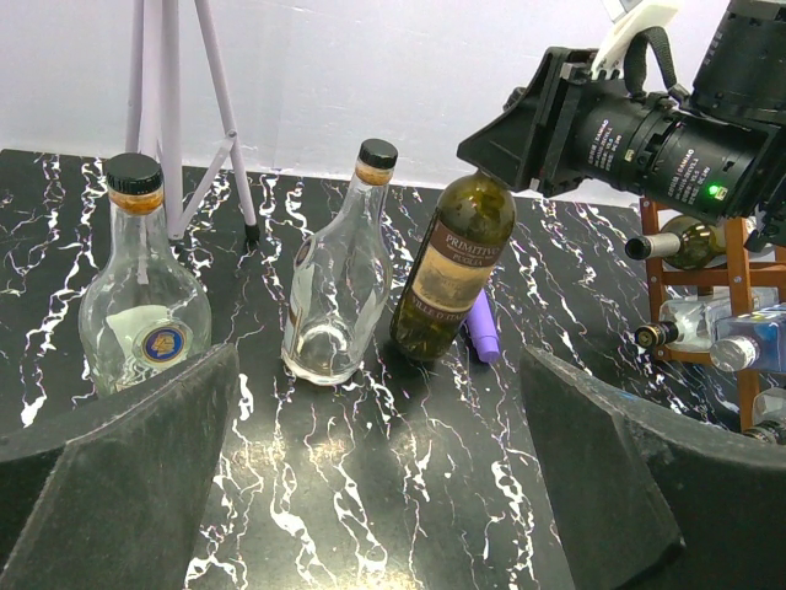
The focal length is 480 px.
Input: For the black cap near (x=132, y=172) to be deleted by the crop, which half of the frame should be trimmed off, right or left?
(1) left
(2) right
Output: (1) left
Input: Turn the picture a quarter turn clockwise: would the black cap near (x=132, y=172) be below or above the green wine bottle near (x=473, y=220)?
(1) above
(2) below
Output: (1) above
